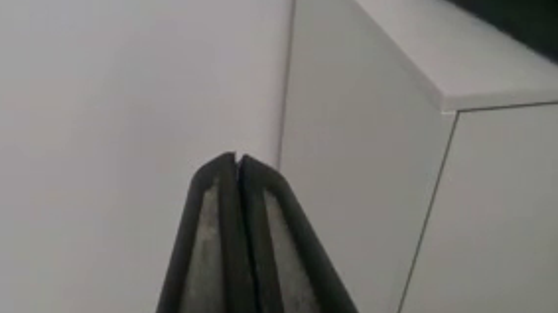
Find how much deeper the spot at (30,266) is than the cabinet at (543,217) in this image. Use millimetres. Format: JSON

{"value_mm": 249}

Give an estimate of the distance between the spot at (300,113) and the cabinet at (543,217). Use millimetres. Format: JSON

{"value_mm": 239}

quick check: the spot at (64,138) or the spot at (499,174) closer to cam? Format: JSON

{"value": "spot at (499,174)"}

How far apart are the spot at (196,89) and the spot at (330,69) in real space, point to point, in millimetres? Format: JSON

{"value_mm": 153}

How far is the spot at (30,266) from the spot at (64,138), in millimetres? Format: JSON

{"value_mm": 177}

